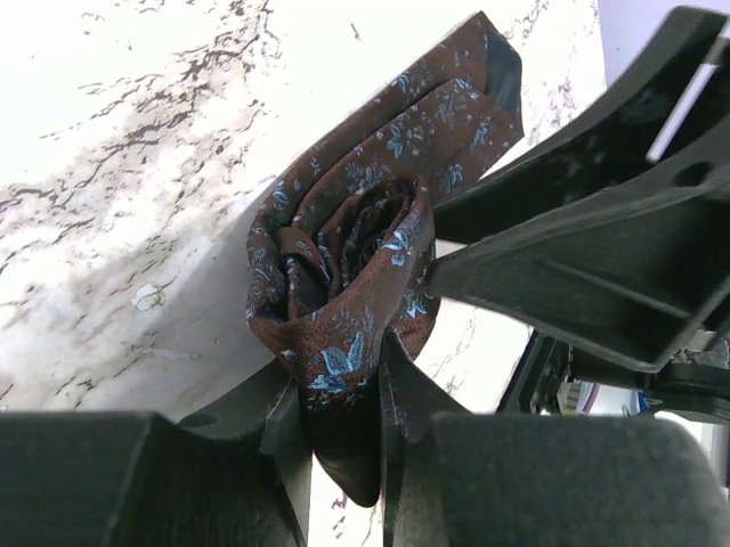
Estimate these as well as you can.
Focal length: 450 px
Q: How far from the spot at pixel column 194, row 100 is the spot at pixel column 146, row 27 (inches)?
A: 0.8 inches
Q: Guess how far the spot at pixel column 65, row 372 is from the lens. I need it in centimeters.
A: 10.8 centimeters
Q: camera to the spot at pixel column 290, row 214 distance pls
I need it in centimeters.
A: 15.3 centimeters
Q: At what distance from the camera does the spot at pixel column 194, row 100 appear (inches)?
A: 5.1 inches
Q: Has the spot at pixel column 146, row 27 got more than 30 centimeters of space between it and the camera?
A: No
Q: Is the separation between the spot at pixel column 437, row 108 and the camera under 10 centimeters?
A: No
